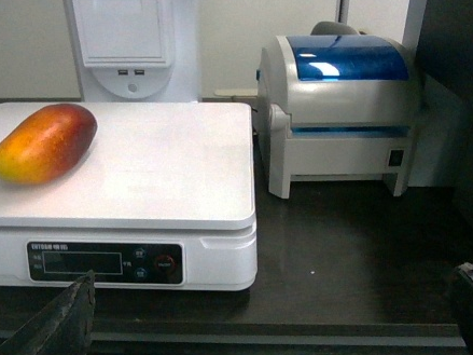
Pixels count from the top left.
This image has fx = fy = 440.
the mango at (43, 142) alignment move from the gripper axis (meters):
left 0.17 / down 0.08
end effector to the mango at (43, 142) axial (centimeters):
27
